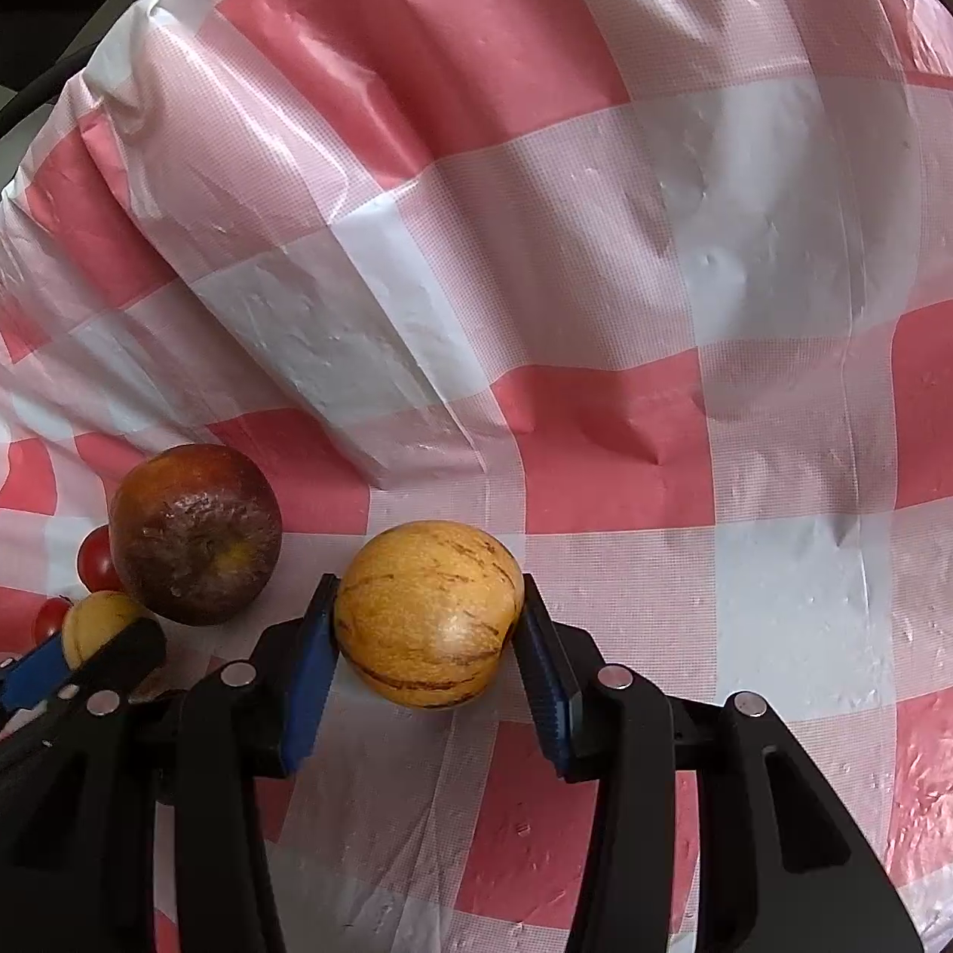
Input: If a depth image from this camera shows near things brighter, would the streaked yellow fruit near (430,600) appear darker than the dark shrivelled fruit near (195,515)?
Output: no
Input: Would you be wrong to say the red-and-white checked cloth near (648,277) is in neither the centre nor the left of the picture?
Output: no
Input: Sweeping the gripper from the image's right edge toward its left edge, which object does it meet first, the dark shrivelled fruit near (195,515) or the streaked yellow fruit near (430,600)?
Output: the streaked yellow fruit
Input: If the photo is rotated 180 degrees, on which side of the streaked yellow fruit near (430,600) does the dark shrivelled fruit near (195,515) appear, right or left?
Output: right
